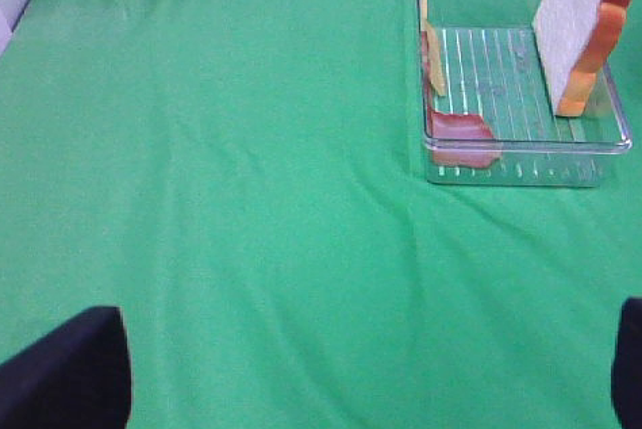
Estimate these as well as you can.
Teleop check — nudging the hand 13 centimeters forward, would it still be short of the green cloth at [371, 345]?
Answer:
Yep
